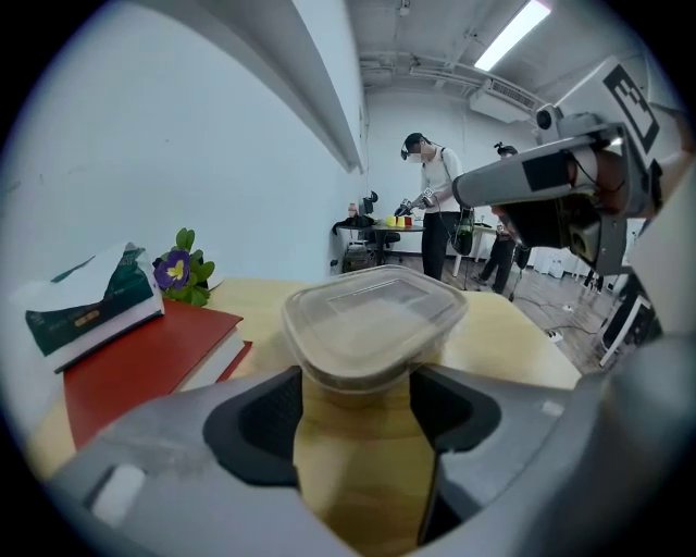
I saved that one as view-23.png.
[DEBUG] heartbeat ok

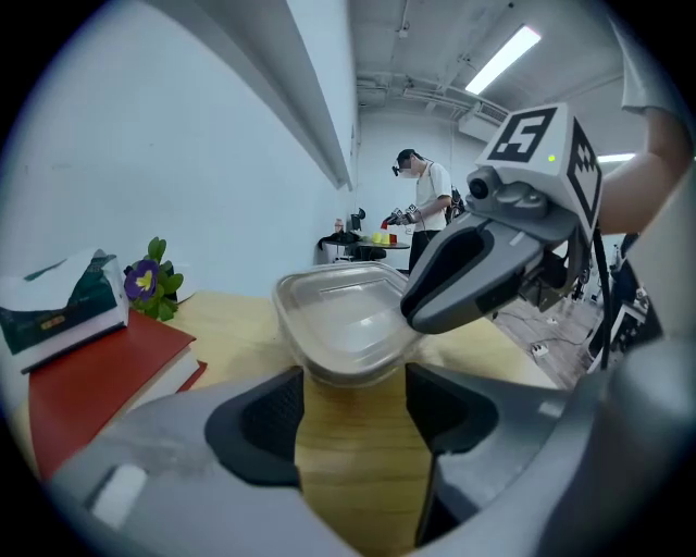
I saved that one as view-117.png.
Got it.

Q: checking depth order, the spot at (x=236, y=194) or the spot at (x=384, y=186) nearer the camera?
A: the spot at (x=236, y=194)
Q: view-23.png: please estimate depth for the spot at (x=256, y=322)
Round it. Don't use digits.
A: seven inches
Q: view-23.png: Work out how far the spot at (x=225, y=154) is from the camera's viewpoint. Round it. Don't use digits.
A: eleven inches
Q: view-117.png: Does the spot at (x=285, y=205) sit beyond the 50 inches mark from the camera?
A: no
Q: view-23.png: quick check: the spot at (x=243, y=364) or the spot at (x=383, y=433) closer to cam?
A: the spot at (x=383, y=433)
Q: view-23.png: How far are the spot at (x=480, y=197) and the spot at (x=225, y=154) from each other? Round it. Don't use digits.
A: twenty inches
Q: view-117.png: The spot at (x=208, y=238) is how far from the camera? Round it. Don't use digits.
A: thirteen inches
